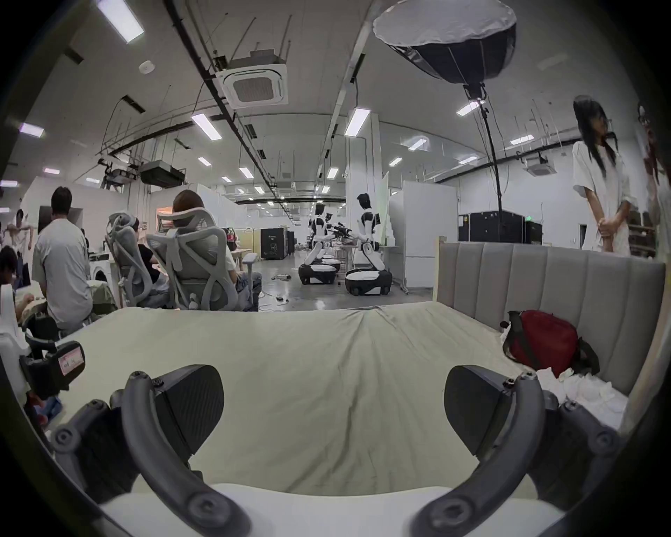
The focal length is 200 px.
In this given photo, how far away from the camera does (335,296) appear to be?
2870 millimetres

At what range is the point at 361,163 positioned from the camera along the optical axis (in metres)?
5.52

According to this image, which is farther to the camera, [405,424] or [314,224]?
[314,224]

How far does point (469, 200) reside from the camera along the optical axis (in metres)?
5.98

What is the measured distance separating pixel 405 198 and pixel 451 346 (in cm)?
269.6

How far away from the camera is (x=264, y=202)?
7219 mm

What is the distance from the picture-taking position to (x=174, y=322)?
0.71 meters

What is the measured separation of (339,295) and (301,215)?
17.745ft

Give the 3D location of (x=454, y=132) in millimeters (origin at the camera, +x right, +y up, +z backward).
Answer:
(4306, 4915, -5228)

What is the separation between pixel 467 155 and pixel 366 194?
678.2 cm

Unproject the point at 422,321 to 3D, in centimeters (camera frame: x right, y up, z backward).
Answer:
(37.4, -22.8, -78.7)

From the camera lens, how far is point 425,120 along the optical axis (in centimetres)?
493.8

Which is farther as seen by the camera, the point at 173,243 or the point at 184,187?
the point at 184,187

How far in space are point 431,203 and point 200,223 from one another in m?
3.04

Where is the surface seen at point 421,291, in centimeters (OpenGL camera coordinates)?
(139.6, -36.2, -303.8)

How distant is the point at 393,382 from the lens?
43.3cm

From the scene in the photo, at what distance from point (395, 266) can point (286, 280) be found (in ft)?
7.09

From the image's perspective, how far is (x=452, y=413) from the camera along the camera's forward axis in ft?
0.25

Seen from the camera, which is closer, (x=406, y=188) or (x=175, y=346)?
(x=175, y=346)

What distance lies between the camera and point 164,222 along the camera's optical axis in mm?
763

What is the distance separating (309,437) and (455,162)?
8902 millimetres

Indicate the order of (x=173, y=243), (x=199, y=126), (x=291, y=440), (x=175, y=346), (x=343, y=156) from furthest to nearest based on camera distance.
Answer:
(x=343, y=156) > (x=199, y=126) > (x=173, y=243) > (x=175, y=346) > (x=291, y=440)

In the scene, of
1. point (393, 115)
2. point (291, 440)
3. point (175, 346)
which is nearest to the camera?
point (291, 440)
